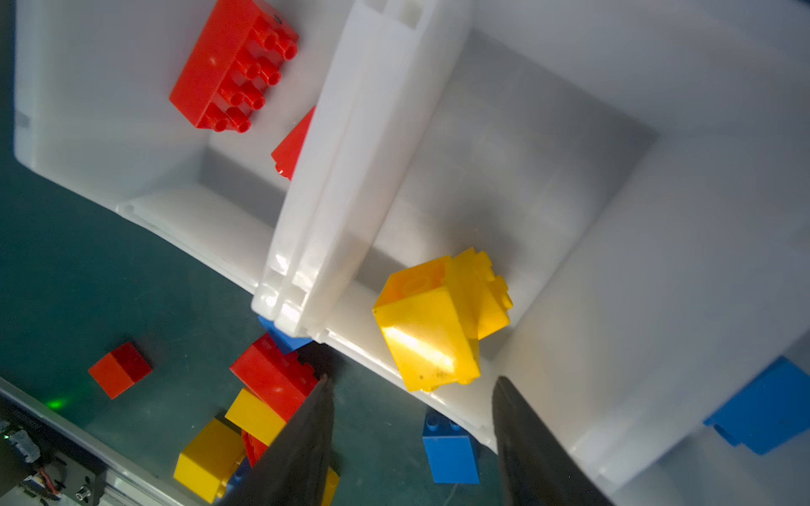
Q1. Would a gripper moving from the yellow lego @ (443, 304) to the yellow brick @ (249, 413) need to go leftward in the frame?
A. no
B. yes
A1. B

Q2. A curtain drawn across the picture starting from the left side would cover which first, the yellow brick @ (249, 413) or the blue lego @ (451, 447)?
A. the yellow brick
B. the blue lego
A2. A

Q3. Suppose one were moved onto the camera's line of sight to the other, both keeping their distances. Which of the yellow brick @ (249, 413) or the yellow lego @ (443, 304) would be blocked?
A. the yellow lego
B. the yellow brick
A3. B

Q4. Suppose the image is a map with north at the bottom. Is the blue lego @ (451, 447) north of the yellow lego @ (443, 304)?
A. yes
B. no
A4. A

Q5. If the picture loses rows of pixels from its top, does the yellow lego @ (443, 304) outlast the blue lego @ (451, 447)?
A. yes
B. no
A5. B

